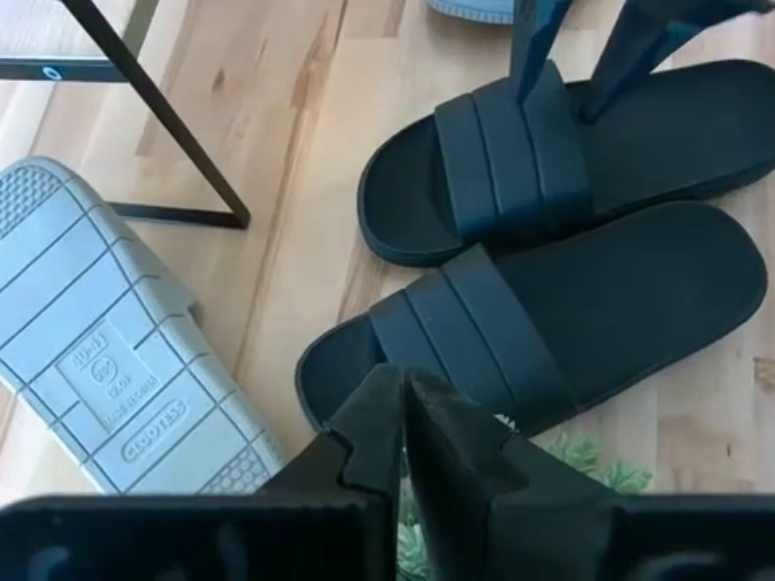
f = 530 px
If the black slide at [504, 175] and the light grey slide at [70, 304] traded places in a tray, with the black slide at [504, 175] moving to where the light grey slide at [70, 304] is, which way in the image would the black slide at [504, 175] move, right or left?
left
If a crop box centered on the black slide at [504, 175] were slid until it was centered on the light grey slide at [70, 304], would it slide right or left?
left
